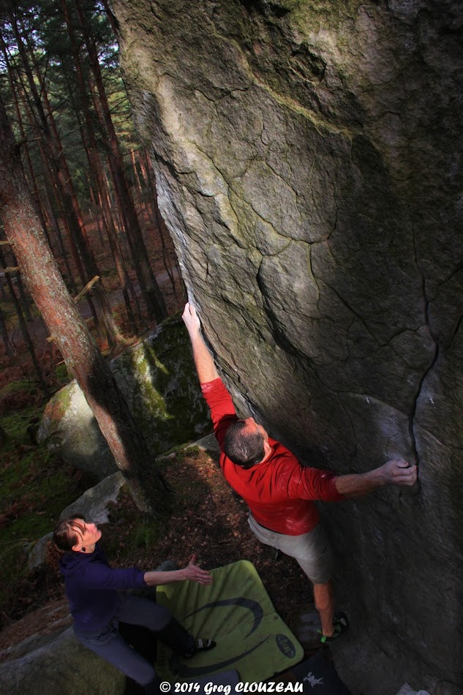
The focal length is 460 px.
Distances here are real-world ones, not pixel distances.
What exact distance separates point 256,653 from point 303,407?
7.51ft

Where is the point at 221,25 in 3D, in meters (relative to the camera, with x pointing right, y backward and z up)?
(-0.05, -2.22, 1.54)

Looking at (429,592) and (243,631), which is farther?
(243,631)

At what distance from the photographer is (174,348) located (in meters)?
7.88

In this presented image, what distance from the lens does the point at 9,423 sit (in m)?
12.4

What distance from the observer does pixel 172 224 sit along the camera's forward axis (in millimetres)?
3145

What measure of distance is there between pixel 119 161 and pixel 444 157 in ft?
34.2

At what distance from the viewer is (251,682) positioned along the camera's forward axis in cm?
371

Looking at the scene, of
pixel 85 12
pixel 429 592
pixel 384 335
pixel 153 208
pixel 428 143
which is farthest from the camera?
pixel 153 208

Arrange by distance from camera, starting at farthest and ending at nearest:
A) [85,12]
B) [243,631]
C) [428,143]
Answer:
1. [85,12]
2. [243,631]
3. [428,143]

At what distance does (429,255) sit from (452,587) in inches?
81.4

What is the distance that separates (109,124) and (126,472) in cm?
827

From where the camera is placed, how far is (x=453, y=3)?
1628mm

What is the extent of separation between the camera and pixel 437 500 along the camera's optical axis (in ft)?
8.62

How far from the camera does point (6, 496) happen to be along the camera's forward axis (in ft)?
29.9

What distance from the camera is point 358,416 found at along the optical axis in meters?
2.85

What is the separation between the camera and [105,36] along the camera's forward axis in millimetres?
12844

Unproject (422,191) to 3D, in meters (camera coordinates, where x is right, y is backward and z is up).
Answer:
(0.81, -1.97, 0.66)

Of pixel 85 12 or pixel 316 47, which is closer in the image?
pixel 316 47

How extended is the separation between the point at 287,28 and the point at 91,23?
13.3m

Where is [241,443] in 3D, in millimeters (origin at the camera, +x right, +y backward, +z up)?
(67, -3025, -627)

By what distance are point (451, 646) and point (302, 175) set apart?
10.0 feet

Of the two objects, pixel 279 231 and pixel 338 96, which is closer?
pixel 338 96
